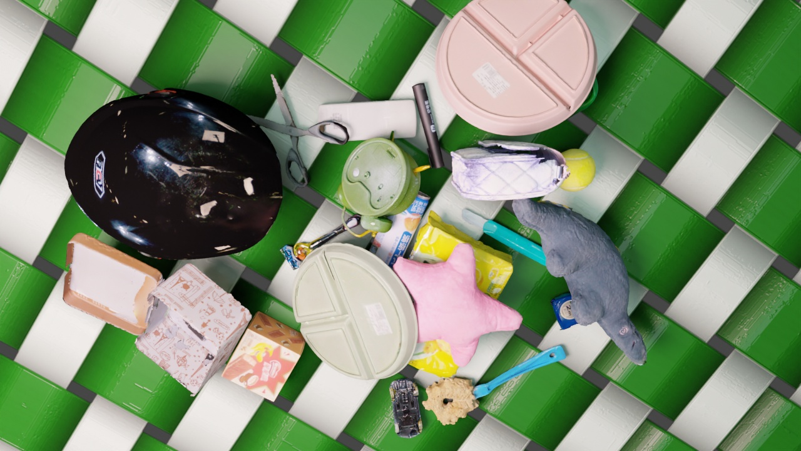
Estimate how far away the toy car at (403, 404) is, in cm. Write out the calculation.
Opposite edges: (402, 379), (410, 438)
Real size across the view: about 10.2 cm
Size in pixels = sqrt((410 - 402)^2 + (438 - 379)^2) = 60 px
Focal length: about 570 px
Depth = focal length * real size / size in pixels = 570 * 10.2 / 60 = 96.9 cm
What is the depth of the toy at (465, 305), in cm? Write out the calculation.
Opposite edges: (398, 258), (470, 360)
Real size across the view: about 18.5 cm
Size in pixels = sqrt((470 - 398)^2 + (360 - 258)^2) = 125 px
Depth = focal length * real size / size in pixels = 570 * 18.5 / 125 = 84.4 cm
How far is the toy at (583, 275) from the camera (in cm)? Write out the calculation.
Opposite edges: (548, 201), (642, 364)
Real size across the view: about 29.0 cm
Size in pixels = sqrt((642 - 548)^2 + (364 - 201)^2) = 188 px
Depth = focal length * real size / size in pixels = 570 * 29.0 / 188 = 87.9 cm
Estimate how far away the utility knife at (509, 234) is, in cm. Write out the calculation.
Opposite edges: (462, 212), (545, 257)
Real size across the view: about 15.3 cm
Size in pixels = sqrt((545 - 462)^2 + (257 - 212)^2) = 94 px
Depth = focal length * real size / size in pixels = 570 * 15.3 / 94 = 92.8 cm
